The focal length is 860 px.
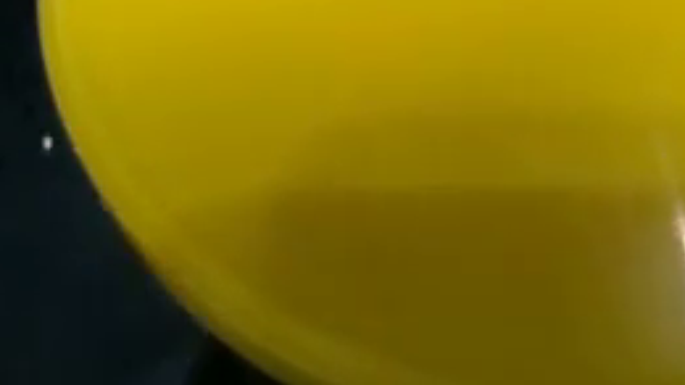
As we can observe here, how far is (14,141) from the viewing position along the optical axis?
0.45 meters

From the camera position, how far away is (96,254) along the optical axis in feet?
1.34

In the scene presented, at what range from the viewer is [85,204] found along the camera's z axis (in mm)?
435

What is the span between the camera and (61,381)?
1.175ft

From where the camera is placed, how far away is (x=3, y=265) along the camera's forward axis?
41.3 centimetres

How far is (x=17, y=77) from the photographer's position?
43.1 cm

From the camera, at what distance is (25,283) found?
402 mm
